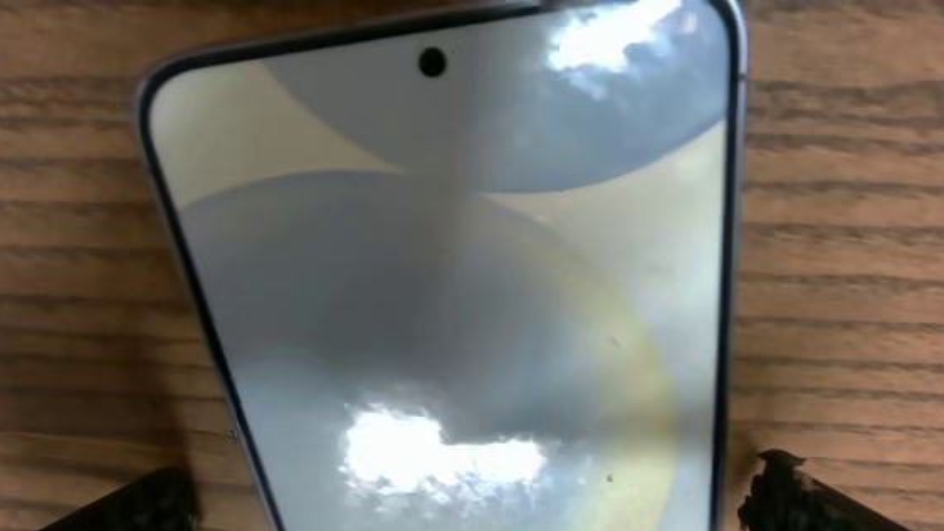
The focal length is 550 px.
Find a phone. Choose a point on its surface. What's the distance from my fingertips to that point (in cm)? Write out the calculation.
Where the fingertips would meet: pixel (448, 496), depth ≈ 9.5 cm
Phone: pixel (445, 178), depth ≈ 7.4 cm
Forward = object depth - fingertip depth = 7.4 - 9.5 = -2.1 cm
Right of the fingertips ≈ 0.0 cm
Down from the fingertips ≈ -5.0 cm
Distance = √(forward² + right² + down²) = √((-2.1)² + 0.0² + (-5.0)²) = 5.4 cm
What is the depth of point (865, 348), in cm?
9.2
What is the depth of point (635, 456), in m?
0.089
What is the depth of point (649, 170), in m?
0.073
